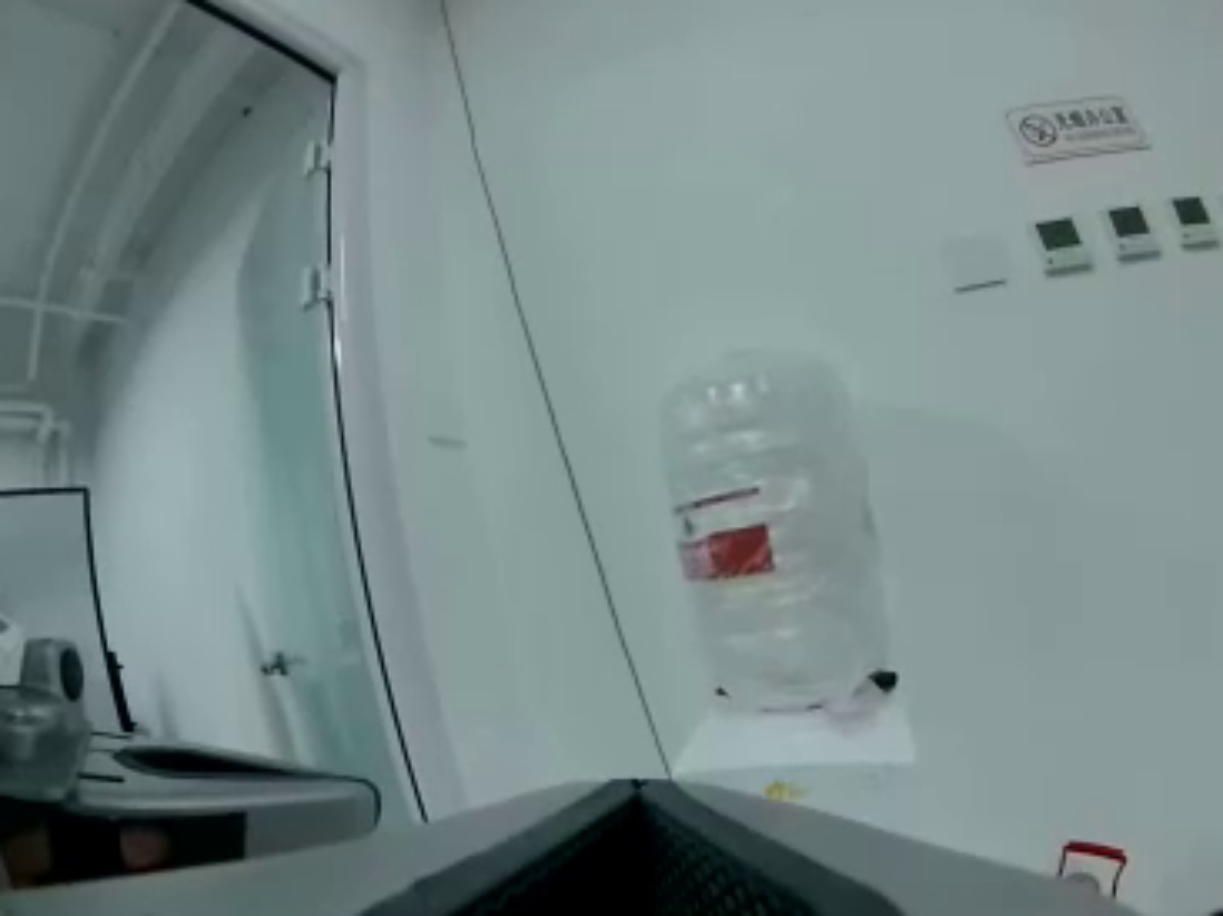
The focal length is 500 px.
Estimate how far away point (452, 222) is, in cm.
99.3
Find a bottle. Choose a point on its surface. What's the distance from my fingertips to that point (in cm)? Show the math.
Where the fingertips would meet: at (623, 751), depth ~ 10.7 cm
Bottle: at (776, 536), depth ~ 56.4 cm
Forward = object depth - fingertip depth = 56.4 - 10.7 = 45.7 cm
Right of the fingertips ~ 14.6 cm
Down from the fingertips ~ -2.8 cm
Distance = sqrt(forward**2 + right**2 + down**2) = sqrt(45.7**2 + 14.6**2 + (-2.8)**2) = 48.1 cm
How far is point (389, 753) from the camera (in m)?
0.763
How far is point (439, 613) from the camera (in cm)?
85.6
